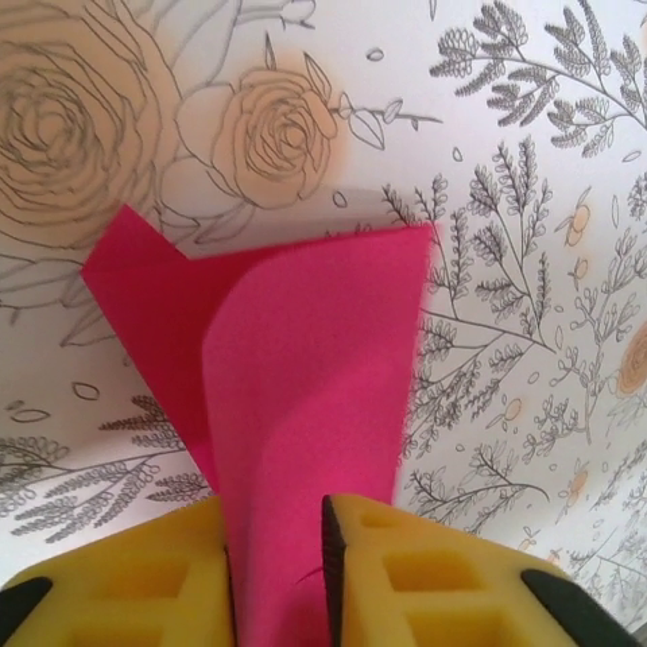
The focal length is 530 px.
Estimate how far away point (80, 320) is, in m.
0.093
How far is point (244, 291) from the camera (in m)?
0.100
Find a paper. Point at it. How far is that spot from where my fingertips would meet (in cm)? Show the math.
Where the fingertips would meet: at (287, 516), depth ≈ 9.4 cm
Paper: at (299, 364), depth ≈ 11.4 cm
Ahead = object depth − fingertip depth = 11.4 − 9.4 = 2.0 cm
Right of the fingertips ≈ 0.3 cm
Down from the fingertips ≈ -2.6 cm
Straight-line distance = √(ahead² + right² + down²) = √(2.0² + 0.3² + (-2.6)²) = 3.3 cm
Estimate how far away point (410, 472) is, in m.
0.167
